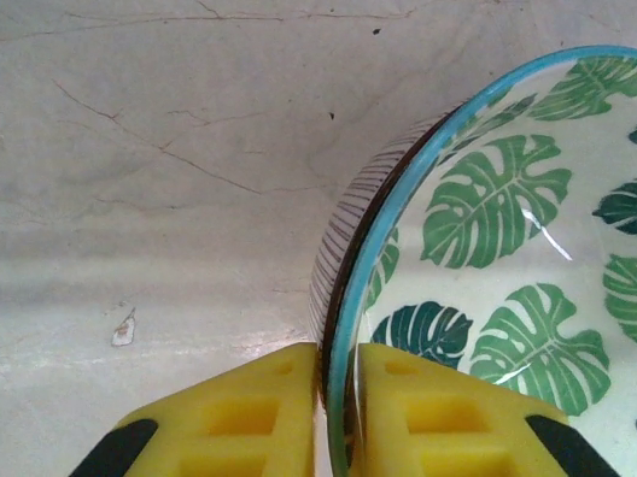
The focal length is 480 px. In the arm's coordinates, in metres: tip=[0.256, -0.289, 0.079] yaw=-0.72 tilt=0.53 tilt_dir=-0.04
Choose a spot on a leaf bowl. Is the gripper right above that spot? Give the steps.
Leaf bowl: pixel (522, 249)
Where the gripper would land: (257, 282)
Gap right in the picture: about 0.072 m
Gap up in the picture: about 0.010 m
Picture right, in the arm's axes = (cos(yaw), sin(yaw)) = (cos(-0.72), sin(-0.72)) = (0.752, -0.659)
Picture up, in the arm's axes = (-sin(yaw), cos(yaw)) = (0.659, 0.752)
Move = gap right * picture right + gap up * picture up = 0.072 * (0.752, -0.659) + 0.010 * (0.659, 0.752) = (0.061, -0.040) m
Goal = tip + move = (0.256, -0.289) + (0.061, -0.040) = (0.317, -0.329) m
Length of the move = sqrt(0.061^2 + (-0.040)^2) = 0.073 m
Lined up (within 0.02 m)? 0.073 >= 0.02, so no
